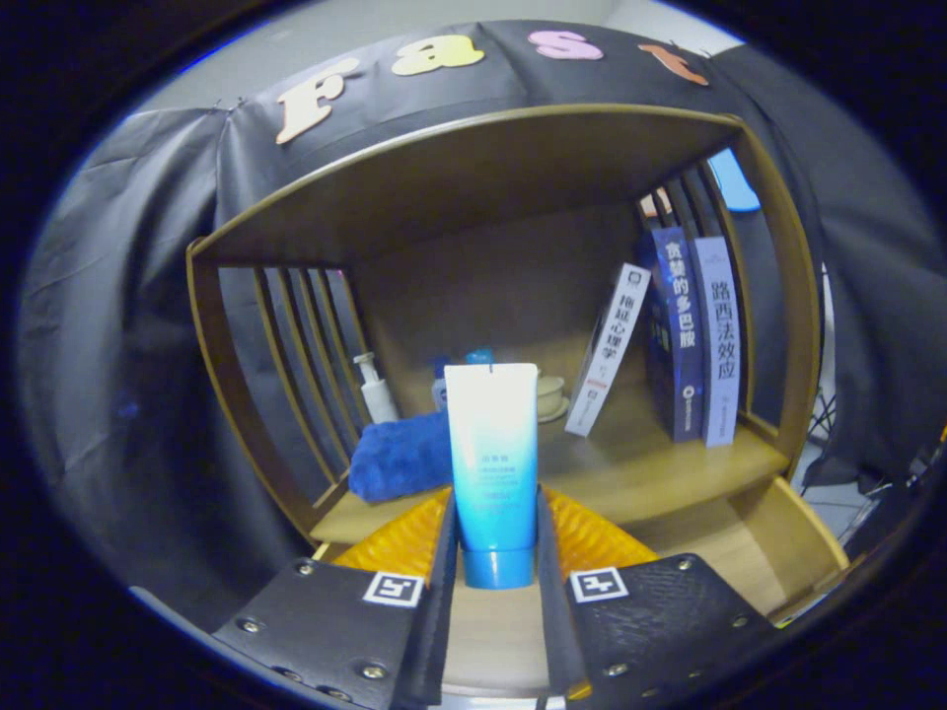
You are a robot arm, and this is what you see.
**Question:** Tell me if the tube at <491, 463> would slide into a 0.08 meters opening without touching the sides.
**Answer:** yes

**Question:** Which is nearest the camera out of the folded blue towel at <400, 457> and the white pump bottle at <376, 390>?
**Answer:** the folded blue towel

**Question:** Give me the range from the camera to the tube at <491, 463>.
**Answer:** approx. 12 centimeters

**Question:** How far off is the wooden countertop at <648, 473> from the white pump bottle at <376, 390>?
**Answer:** approx. 41 centimeters

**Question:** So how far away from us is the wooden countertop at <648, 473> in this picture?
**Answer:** approx. 30 centimeters

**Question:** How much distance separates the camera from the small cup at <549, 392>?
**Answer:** approx. 46 centimeters

